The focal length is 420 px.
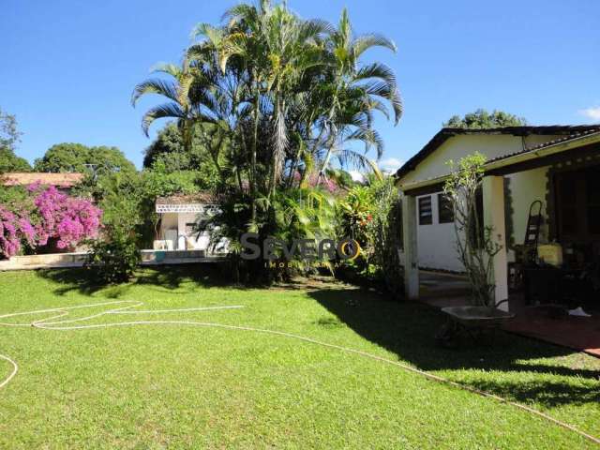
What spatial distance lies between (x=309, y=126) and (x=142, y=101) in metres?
4.59

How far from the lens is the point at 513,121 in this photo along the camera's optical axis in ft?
101

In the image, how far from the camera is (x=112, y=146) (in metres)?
49.3

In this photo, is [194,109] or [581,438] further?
[194,109]

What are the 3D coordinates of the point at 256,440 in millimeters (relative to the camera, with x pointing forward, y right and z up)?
(3312, -344, -1699)

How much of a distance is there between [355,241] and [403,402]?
8692 mm

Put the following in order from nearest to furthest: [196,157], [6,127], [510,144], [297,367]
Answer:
[297,367] → [510,144] → [6,127] → [196,157]

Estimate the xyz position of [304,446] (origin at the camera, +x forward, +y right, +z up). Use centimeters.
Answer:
(320, 3, -169)

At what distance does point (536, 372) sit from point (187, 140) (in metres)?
9.71

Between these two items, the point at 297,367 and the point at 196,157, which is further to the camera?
the point at 196,157

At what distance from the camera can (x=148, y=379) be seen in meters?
4.69

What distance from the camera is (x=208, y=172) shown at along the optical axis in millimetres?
21203

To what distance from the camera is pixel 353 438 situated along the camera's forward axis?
3.30 meters

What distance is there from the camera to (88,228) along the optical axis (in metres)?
15.7

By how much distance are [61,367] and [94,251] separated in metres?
7.05

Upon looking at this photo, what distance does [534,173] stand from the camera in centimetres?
996

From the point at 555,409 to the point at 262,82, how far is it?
988cm

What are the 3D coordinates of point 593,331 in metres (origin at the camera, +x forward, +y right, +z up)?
(5.99, 4.20, -1.52)

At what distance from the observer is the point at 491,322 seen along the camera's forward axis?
5.40 metres

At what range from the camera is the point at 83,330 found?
23.1 ft

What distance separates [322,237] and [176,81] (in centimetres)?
560

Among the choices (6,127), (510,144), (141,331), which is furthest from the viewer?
(6,127)
